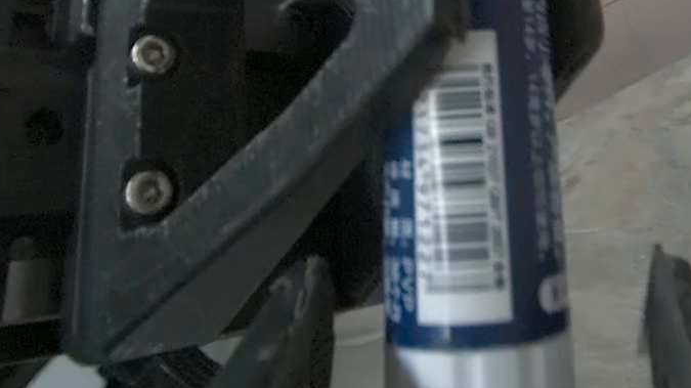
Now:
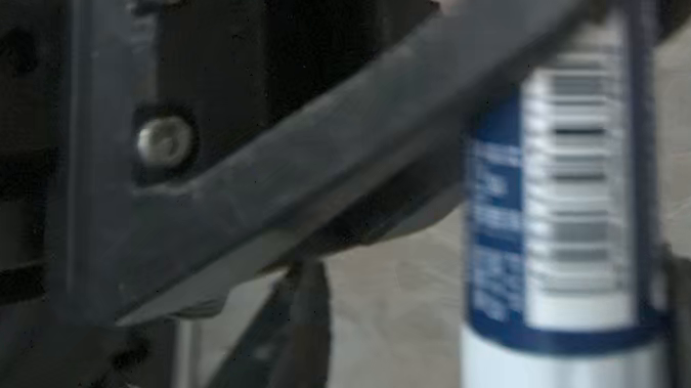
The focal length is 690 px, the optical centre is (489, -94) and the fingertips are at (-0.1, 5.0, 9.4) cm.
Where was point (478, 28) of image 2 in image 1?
[364, 54]
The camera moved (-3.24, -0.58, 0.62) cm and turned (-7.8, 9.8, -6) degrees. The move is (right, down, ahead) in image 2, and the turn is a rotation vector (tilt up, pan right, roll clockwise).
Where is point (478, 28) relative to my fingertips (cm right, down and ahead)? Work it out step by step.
Same point in image 1: (364, 54)
Lens distortion: small
With the camera's turn undone = (364, 54) rotated by (7.8, -9.8, 6) degrees = (230, -58)
Parallax in x = 230 - 478 = -248 px
Pixels from centre = 230 - 489 = -259 px
Depth = (focal length * move right - pixels from centre * move ahead) / parallax = (690 * (-3.24) - (-259) * 0.62) / (-248) = (-2235.6 - (-160.58)) / (-248) = -2075.02 / (-248) = 8.4 cm
Right of the camera = (x - centre x) * depth / focal length = (478 - 489) * 8.4 / 690 = -0.1 cm
Down from the camera = (y - centre y) * depth / focal length = (28 - (-94)) * 8.4 / 690 = 1.5 cm
Offset = (right, down, depth) - fingertips = (-0.1, 1.5, 8.4) - (-0.1, 5.0, 9.4) = (0.0, -3.5, -1.0) cm
Is that point where the fingertips would close? no
